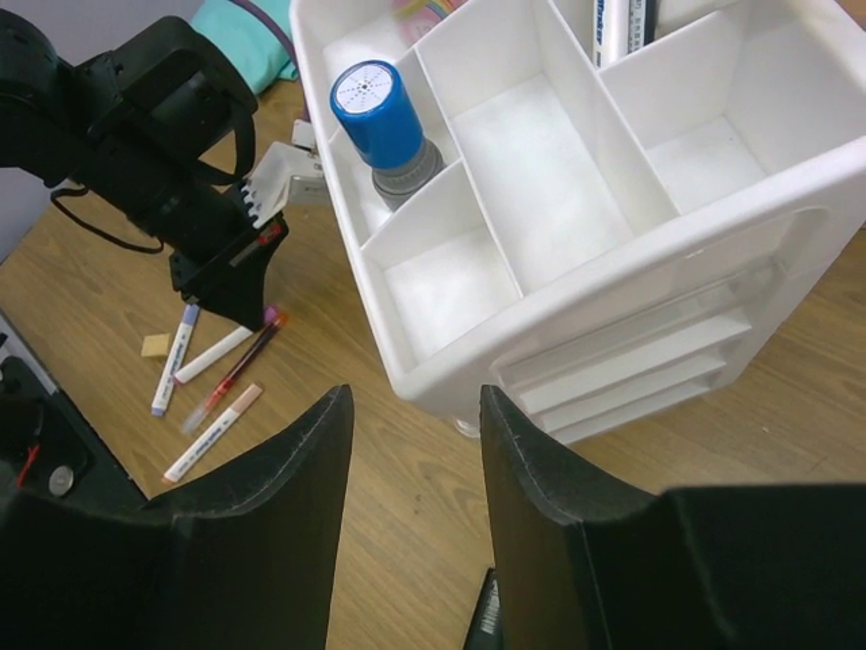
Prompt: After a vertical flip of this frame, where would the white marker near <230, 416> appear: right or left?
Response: left

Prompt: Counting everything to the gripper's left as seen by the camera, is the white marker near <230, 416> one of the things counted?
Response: yes

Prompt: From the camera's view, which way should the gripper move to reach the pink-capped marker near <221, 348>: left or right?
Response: left

